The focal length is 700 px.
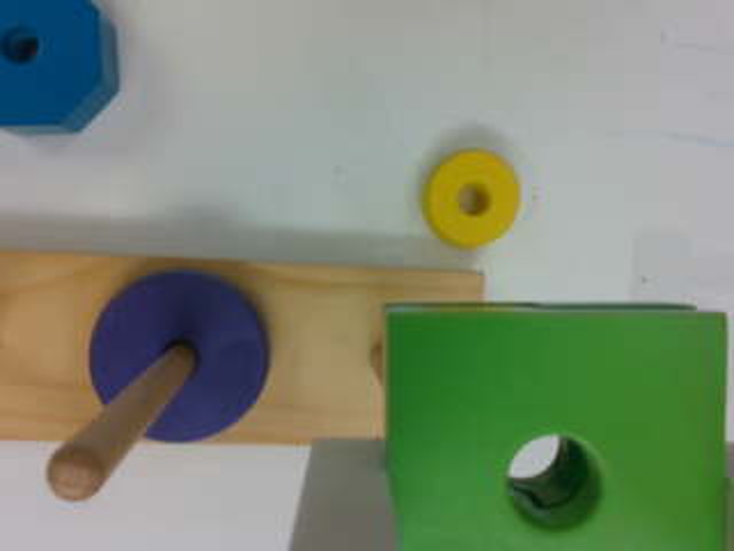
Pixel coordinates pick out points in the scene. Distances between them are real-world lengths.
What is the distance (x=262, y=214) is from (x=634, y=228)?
18.9 cm

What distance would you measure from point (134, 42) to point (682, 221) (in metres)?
0.287

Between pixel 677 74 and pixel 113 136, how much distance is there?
0.282 m

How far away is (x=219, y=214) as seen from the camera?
0.346m

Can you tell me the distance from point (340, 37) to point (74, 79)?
12.4cm

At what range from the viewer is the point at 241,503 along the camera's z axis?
35.5cm

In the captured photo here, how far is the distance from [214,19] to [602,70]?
0.193m

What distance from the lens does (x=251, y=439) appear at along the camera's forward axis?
33.4cm

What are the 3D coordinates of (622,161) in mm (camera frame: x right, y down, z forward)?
(129, -57, 360)

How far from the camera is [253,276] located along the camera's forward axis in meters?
0.328

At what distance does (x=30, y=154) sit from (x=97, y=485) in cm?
22.5

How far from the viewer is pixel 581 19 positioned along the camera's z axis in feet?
1.164

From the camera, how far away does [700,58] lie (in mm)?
361

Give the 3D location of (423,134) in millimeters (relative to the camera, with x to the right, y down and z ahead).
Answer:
(27, -70, 351)

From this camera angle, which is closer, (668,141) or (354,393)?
(354,393)

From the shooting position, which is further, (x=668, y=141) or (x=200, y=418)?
(x=668, y=141)

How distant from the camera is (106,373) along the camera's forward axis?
0.306 metres

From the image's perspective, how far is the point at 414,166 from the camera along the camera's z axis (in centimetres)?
35.2

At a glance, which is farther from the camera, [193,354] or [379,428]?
[379,428]

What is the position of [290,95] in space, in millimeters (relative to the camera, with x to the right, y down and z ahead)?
(-38, -88, 345)

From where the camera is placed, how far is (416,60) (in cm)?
34.9

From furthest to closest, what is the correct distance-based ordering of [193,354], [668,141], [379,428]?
[668,141]
[379,428]
[193,354]

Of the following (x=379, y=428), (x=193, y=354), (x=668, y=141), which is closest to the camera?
(x=193, y=354)
